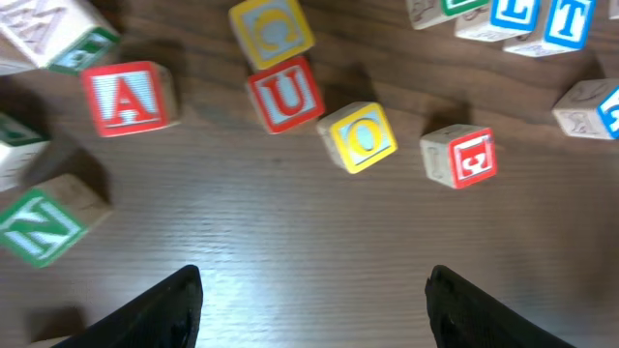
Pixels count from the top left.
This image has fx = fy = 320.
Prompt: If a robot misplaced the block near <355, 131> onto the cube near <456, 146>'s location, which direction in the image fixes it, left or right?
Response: Left.

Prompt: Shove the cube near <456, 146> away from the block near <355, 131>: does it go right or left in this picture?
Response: Right.

